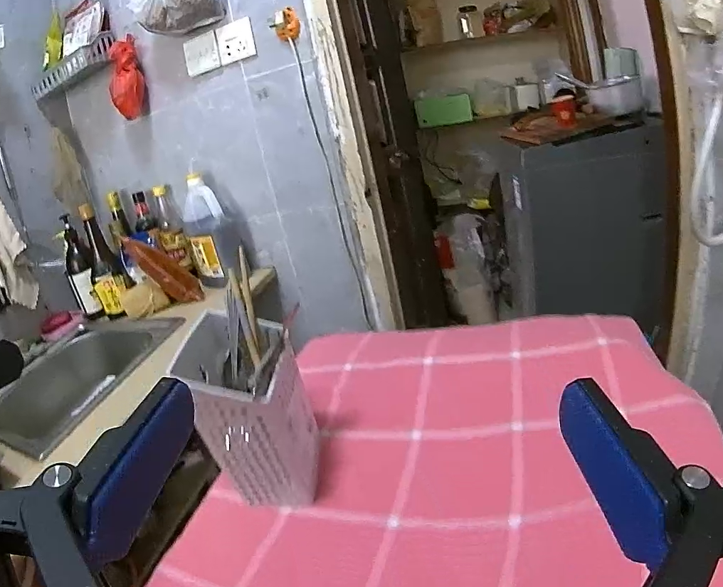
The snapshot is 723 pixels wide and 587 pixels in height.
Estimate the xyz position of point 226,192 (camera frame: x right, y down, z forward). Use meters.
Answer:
(-0.303, -0.222, 0.930)

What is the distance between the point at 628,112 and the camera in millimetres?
1060

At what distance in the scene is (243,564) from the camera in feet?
1.042

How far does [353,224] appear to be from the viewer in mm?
901

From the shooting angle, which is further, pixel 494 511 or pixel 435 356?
pixel 435 356

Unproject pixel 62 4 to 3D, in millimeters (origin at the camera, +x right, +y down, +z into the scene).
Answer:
(-844, -771, 796)

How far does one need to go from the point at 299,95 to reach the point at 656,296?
3.914 ft

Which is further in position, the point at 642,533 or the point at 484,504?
the point at 484,504

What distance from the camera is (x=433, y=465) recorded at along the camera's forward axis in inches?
15.30

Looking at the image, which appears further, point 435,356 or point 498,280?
point 498,280

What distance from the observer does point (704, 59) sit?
508 millimetres

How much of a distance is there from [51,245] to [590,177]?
1.443 metres

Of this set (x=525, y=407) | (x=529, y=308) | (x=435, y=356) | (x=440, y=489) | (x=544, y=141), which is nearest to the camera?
(x=440, y=489)

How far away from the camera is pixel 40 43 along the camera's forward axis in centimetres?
80.1

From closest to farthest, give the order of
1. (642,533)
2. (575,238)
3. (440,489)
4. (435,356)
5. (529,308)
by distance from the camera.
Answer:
(642,533)
(440,489)
(435,356)
(575,238)
(529,308)

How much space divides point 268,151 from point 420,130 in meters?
1.314

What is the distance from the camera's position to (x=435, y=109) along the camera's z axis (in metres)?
1.797

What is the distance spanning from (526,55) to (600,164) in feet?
3.539

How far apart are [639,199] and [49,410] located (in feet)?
5.247

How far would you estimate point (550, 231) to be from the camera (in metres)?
1.141

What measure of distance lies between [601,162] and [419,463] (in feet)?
3.334

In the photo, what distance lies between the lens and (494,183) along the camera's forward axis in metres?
1.738

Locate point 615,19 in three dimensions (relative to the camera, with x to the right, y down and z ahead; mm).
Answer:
(950, -999, 1186)
